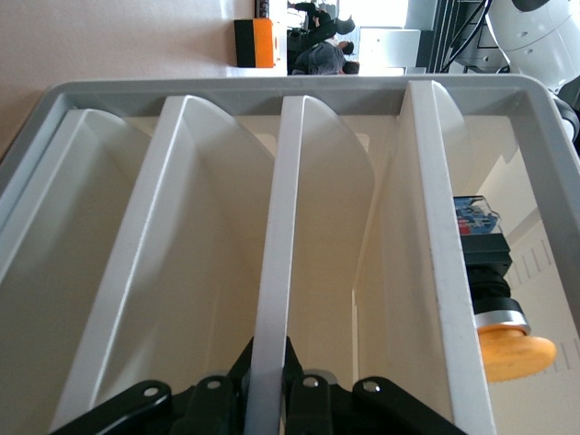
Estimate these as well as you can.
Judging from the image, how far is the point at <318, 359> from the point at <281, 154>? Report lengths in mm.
about 288 mm

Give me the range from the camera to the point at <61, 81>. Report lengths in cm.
about 22.7 cm

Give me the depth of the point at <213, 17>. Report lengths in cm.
about 50.1 cm

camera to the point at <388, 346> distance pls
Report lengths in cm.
about 20.3 cm

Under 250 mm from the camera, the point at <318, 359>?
no

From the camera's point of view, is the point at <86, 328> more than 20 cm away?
no

